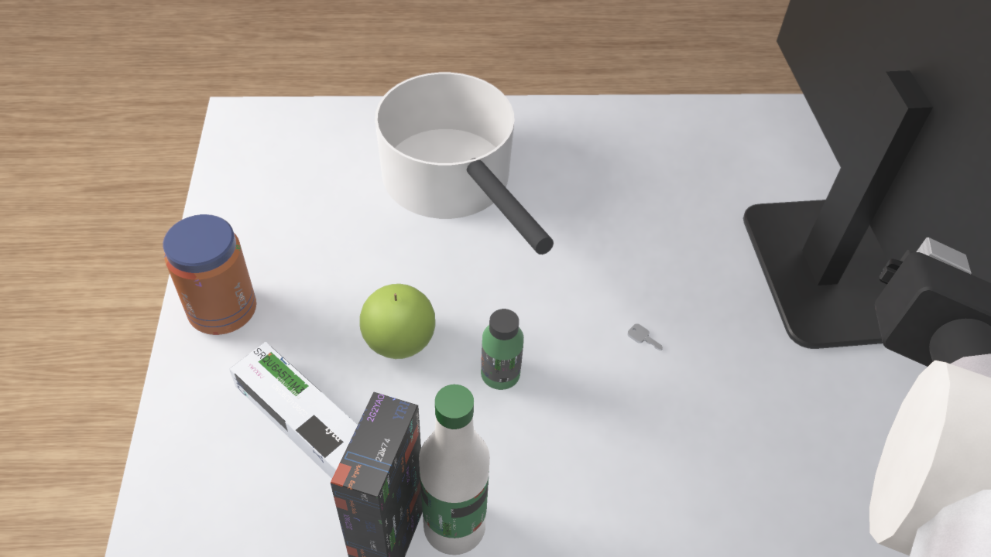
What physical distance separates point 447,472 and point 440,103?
1.955ft

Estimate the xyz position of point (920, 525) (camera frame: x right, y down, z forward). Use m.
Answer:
(0.204, 0.119, 0.426)

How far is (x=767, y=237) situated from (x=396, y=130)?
0.49 meters

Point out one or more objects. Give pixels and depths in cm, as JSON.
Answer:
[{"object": "pot", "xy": [451, 135], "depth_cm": 119.8}, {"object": "box", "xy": [380, 480], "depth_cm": 67.5}]

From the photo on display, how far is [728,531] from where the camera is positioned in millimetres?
865

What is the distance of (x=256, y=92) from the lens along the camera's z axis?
93.49 inches

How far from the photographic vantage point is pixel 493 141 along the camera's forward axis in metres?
1.19

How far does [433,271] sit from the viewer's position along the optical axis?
3.460 feet

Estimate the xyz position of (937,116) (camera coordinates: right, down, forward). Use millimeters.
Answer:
(417, -153, 839)

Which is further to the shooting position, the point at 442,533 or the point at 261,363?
the point at 261,363

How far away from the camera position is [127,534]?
0.84 meters

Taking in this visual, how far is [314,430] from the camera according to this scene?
0.88 meters

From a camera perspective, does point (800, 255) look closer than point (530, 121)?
Yes

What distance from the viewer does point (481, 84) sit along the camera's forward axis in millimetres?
1135

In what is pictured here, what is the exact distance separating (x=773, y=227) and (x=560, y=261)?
0.27m

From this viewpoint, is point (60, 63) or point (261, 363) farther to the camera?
point (60, 63)

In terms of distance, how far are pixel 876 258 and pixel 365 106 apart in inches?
27.44

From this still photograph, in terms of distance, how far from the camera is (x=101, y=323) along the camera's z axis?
1890 millimetres
